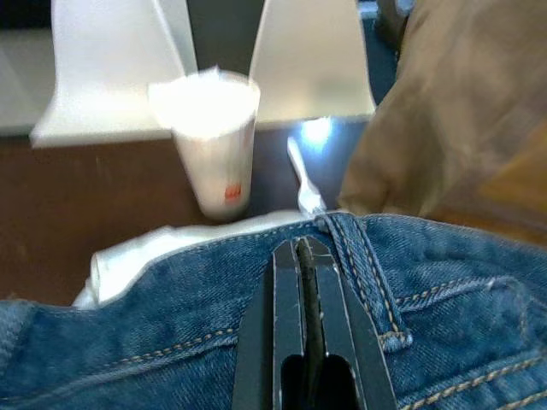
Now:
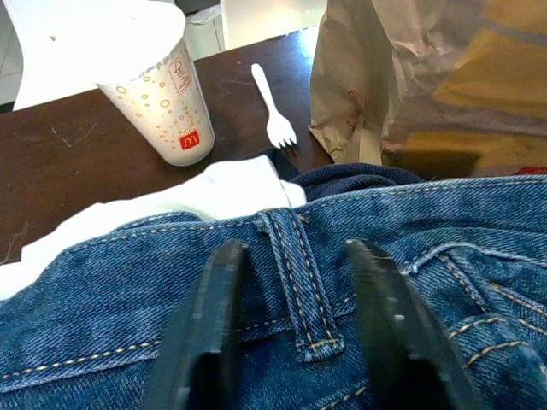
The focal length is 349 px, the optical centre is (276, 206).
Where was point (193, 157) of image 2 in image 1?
[231, 206]
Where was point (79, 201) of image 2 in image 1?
[114, 228]
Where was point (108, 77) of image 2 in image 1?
[191, 126]
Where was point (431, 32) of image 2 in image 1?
[484, 143]
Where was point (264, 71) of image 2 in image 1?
[298, 145]
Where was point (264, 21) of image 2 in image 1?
[284, 102]
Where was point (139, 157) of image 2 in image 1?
[178, 198]
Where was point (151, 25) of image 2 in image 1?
[234, 93]
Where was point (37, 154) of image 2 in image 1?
[79, 179]
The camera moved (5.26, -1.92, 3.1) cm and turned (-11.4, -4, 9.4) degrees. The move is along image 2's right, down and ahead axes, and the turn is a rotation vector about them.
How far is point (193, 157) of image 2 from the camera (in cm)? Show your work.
Same point in image 1: (231, 206)
Lens distortion: small
With the camera's turn undone = (231, 206) rotated by (11.4, 4, -9.4) degrees = (250, 142)
Shift in x = 250 - 193 = 57 px
Pixels from centre = 250 - 276 = -26 px
Depth = (focal length * move right - pixels from centre * move ahead) / shift = (349 * 5.26 - (-26) * 3.1) / 57 = (1835.74 - (-80.6)) / 57 = 1916.34 / 57 = 33.6 cm
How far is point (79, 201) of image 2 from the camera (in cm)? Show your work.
Same point in image 1: (114, 228)
Lens distortion: small
With the camera's turn undone = (114, 228) rotated by (11.4, 4, -9.4) degrees = (143, 183)
Shift in x = 143 - 79 = 64 px
Pixels from centre = 143 - 276 = -133 px
Depth = (focal length * move right - pixels from centre * move ahead) / shift = (349 * 5.26 - (-133) * 3.1) / 64 = (1835.74 - (-412.3)) / 64 = 2248.04 / 64 = 35.1 cm
